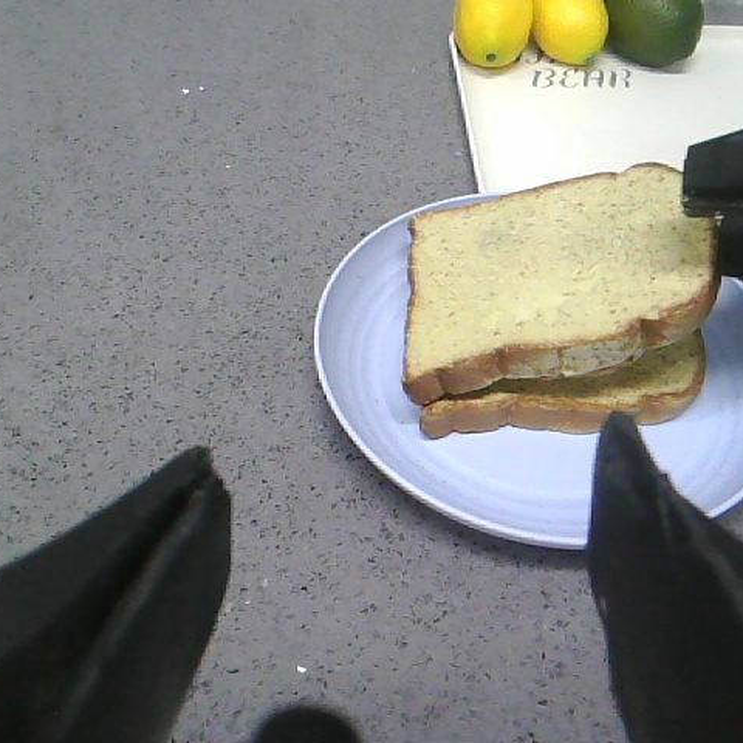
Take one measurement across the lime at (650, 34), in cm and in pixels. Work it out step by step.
True size ≈ 6.8 cm
Opposite edges: (609, 34), (700, 34)
Size in the image = 700 − 609 = 91 px
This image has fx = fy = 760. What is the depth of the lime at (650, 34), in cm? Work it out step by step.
Depth = focal length × true size ÷ size in the image = 760 × 6.8 ÷ 91 = 56.8 cm
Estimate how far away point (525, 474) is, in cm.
34.2
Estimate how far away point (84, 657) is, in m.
0.074
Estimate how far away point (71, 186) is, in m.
0.475
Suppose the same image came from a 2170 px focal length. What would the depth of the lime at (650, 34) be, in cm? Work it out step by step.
Depth = focal length × true size ÷ size in the image = 2170 × 6.8 ÷ 91 = 162.2 cm
